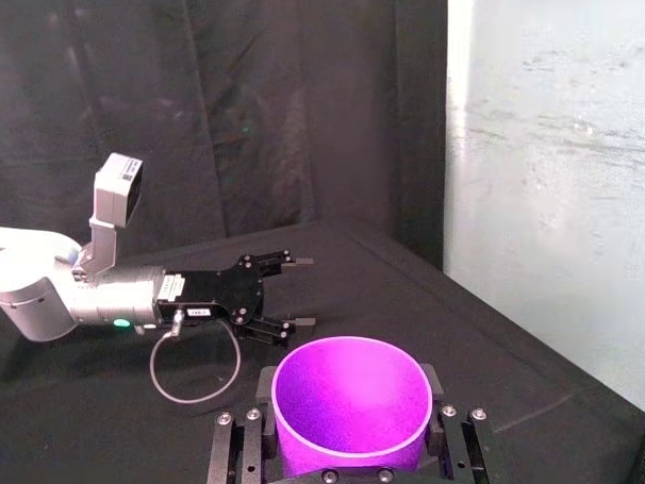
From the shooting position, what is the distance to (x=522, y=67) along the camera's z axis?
777 mm

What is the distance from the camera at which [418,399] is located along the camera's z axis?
0.480 feet

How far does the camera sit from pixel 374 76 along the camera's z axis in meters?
0.826

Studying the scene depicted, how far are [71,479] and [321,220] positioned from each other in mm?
635

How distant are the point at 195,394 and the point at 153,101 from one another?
50.5 cm

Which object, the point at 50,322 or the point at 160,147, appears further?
the point at 160,147

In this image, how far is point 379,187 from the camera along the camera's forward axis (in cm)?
92.2

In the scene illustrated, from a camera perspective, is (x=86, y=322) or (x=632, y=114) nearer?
(x=86, y=322)

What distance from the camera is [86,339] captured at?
541 mm

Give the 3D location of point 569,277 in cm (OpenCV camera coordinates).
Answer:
(45.1, 6.4, 76.4)

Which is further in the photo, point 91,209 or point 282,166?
point 282,166

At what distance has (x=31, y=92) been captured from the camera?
646 millimetres

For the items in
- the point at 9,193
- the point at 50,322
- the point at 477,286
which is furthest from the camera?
the point at 477,286

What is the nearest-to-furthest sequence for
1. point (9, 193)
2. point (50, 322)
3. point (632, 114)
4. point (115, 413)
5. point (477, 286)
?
point (50, 322) → point (115, 413) → point (632, 114) → point (9, 193) → point (477, 286)

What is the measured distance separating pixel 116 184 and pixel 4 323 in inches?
25.21

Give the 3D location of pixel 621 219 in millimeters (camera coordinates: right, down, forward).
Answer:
(461, -34, 649)

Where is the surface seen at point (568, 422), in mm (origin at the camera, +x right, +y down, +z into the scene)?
(223, 164, 377)

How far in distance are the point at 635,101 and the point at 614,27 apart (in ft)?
0.370

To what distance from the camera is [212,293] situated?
15.72 inches

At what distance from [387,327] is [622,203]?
0.425m

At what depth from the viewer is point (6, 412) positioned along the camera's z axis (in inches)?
16.99

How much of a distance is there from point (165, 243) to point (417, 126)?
57.4 cm

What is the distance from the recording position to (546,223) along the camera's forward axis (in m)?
0.792
